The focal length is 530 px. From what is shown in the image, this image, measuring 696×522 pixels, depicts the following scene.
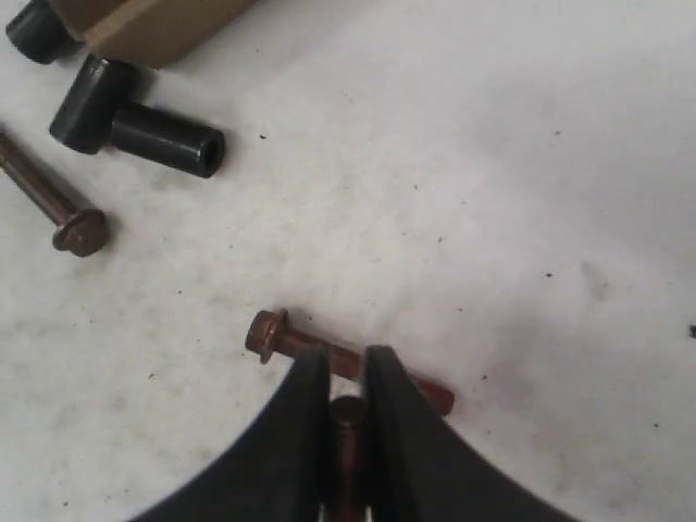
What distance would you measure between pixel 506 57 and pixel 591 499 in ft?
0.498

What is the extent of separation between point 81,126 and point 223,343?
3.60 inches

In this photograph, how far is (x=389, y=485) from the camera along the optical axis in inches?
2.98

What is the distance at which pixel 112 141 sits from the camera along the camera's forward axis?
0.604ft

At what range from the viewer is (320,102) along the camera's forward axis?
18.4cm

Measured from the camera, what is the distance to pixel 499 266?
0.590 ft

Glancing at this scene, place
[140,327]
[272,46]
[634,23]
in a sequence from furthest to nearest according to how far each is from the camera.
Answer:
1. [140,327]
2. [272,46]
3. [634,23]

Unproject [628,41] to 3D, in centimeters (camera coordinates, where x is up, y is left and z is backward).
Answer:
(6.0, -8.6, -16.5)

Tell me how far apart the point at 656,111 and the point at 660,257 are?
1.80 inches

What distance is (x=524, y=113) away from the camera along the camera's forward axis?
17.3 centimetres

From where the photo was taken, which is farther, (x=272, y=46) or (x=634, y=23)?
(x=272, y=46)

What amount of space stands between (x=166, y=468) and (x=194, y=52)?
159 millimetres

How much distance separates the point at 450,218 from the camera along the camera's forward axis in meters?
0.181

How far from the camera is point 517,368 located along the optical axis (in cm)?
18.3

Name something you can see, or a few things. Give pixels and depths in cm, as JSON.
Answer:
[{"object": "bolt", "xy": [348, 430], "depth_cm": 9.1}]

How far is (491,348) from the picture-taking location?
18.4 cm

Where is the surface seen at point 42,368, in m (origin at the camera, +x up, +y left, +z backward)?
(-0.053, 0.124, -0.216)

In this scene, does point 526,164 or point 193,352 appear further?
point 193,352
